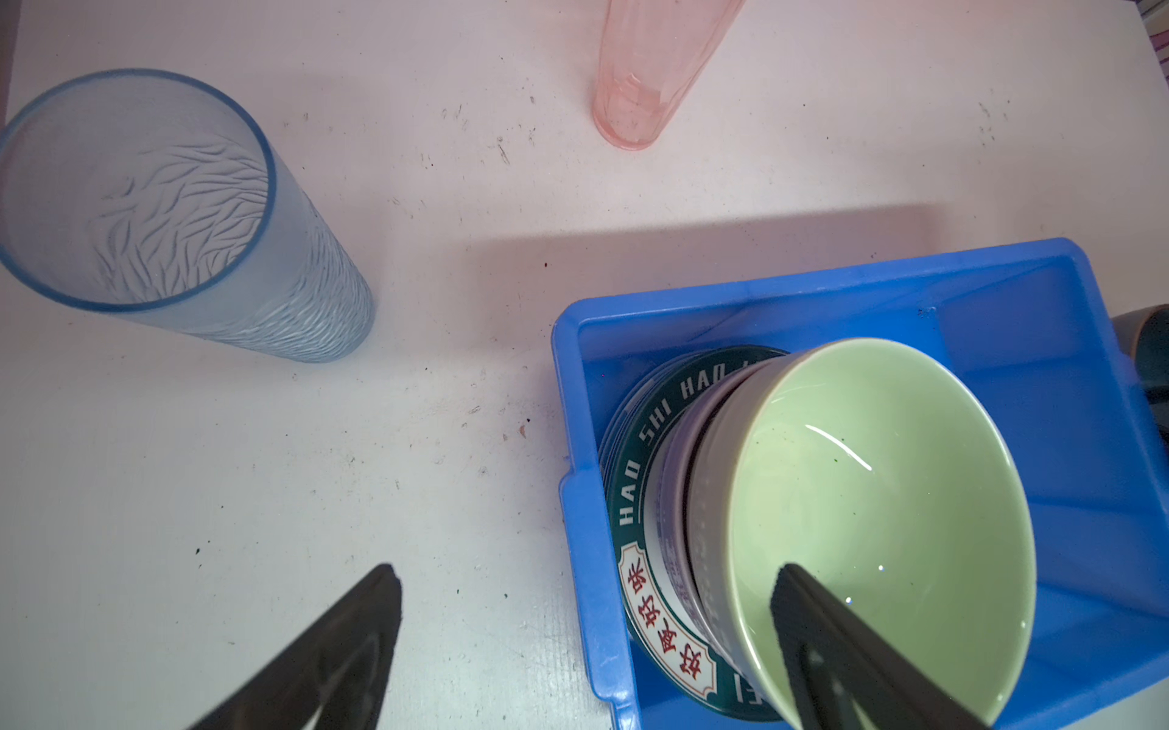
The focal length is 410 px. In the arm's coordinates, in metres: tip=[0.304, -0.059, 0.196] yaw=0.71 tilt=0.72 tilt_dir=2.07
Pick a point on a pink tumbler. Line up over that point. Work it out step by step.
Pink tumbler: at (663, 36)
Spot straight below the gripper: (532, 508)
Error right in the image ≈ 0.061 m
Error up in the image ≈ 0.250 m
Image right, in the arm's axes = (cos(yaw), sin(yaw)) = (cos(0.71), sin(0.71)) = (0.758, 0.652)
Image up, in the arm's axes = (-sin(yaw), cos(yaw)) = (-0.652, 0.758)
Move = error right × image right + error up × image up = 0.061 × (0.758, 0.652) + 0.250 × (-0.652, 0.758) = (-0.117, 0.229) m
Goal = tip + move = (0.304, -0.059) + (-0.117, 0.229) = (0.187, 0.170) m
Distance to move = √((-0.117)² + 0.229²) = 0.257 m
Lined up to begin with (within 0.02 m)? 0.257 ≥ 0.02, so no
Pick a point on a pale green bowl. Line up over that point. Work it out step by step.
Pale green bowl: at (854, 475)
Spot straight below the gripper: (532, 508)
Error right in the image ≈ 0.166 m
Error up in the image ≈ 0.021 m
Image right, in the arm's axes = (cos(yaw), sin(yaw)) = (cos(0.71), sin(0.71)) = (0.758, 0.652)
Image up, in the arm's axes = (-sin(yaw), cos(yaw)) = (-0.652, 0.758)
Move = error right × image right + error up × image up = 0.166 × (0.758, 0.652) + 0.021 × (-0.652, 0.758) = (0.112, 0.124) m
Goal = tip + move = (0.304, -0.059) + (0.112, 0.124) = (0.416, 0.065) m
Distance to move = √(0.112² + 0.124²) = 0.167 m
Lined up to begin with (within 0.02 m)? 0.167 ≥ 0.02, so no
